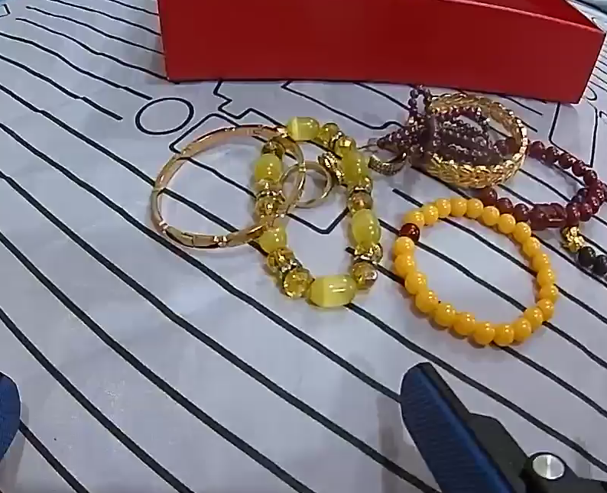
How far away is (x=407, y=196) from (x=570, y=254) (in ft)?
0.245

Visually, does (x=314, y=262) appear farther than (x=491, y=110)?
No

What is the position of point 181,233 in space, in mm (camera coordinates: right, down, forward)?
(-41, -4, 155)

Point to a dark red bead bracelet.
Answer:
[554,196]

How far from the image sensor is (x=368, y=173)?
180 millimetres

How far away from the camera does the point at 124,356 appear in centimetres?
12.6

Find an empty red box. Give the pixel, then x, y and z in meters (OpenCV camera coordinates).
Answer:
(367, 43), at (0.033, -0.093, 0.205)

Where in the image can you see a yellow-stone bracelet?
(317, 215)

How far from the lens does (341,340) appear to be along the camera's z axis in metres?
0.139

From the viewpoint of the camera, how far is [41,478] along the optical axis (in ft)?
0.323

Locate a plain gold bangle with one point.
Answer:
[199, 196]

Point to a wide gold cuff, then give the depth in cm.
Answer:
(478, 147), 18.4 cm

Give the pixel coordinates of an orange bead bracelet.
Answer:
(474, 269)

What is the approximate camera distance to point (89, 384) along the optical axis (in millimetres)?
118

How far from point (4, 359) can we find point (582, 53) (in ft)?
0.986

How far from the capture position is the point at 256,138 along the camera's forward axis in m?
0.191

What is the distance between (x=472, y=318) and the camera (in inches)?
5.62

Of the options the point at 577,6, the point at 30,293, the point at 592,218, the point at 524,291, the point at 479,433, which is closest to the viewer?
the point at 479,433

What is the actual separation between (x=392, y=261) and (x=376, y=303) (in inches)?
0.72

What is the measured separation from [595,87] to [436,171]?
19.5 cm

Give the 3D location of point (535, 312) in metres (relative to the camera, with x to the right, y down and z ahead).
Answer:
(0.080, 0.022, 0.146)

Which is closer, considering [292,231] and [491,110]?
[292,231]

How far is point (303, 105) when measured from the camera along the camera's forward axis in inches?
8.19
